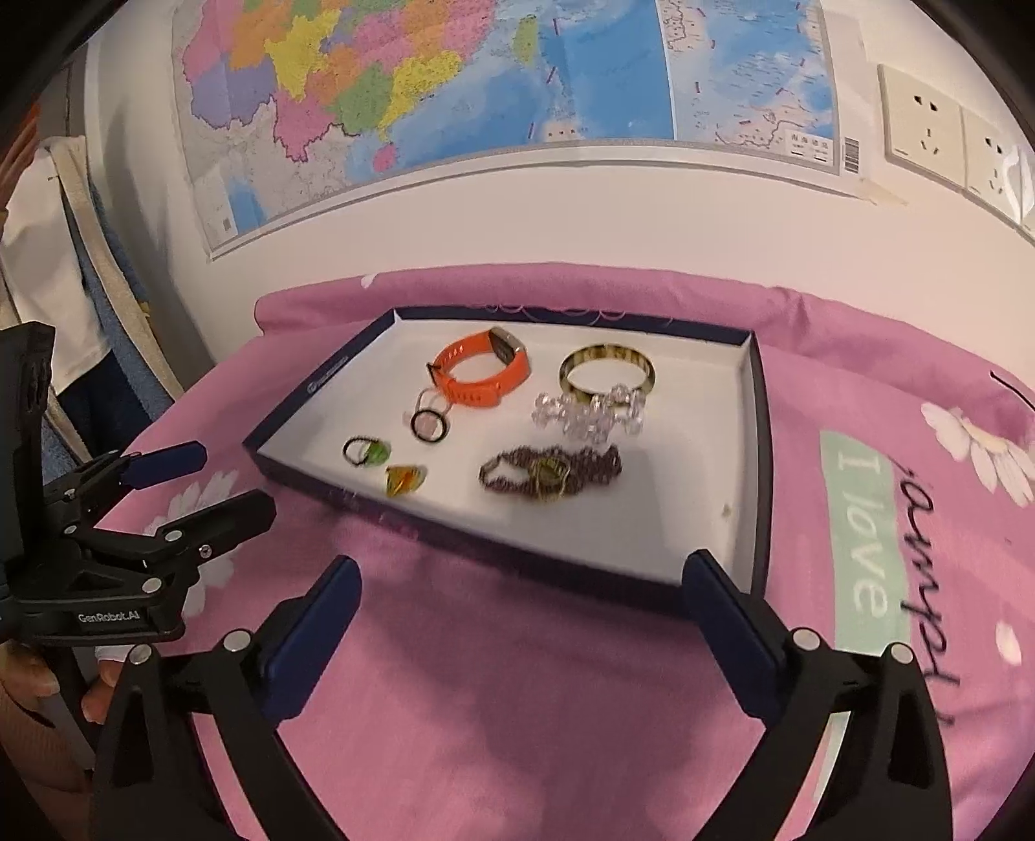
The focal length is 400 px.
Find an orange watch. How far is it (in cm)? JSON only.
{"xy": [486, 393], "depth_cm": 23.8}
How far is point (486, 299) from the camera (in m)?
0.355
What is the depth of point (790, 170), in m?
0.189
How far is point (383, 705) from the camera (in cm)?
12.7
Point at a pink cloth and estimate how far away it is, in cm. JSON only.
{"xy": [479, 705], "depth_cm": 12.5}
